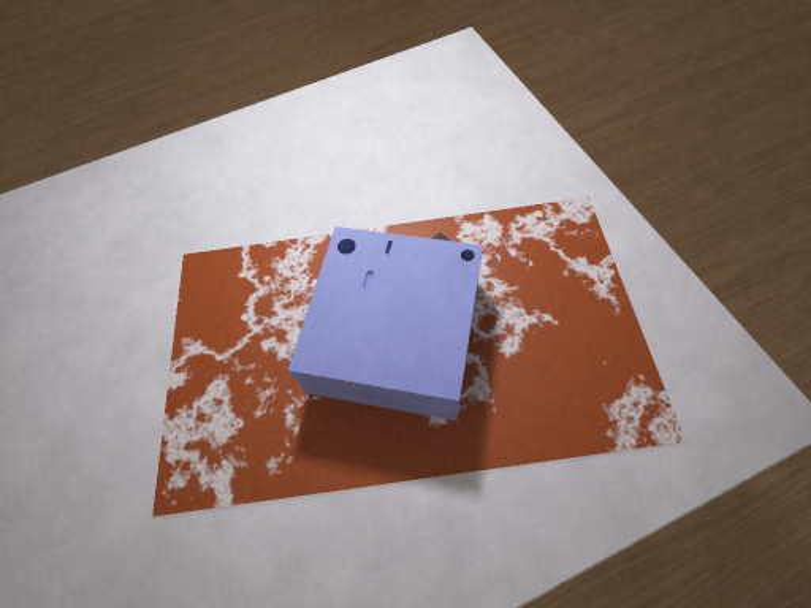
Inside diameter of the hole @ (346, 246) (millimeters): 21
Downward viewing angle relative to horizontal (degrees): 62
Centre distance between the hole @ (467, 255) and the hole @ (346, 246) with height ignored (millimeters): 133
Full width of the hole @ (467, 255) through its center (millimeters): 15
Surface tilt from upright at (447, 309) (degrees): 90
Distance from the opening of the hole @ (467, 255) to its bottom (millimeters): 12
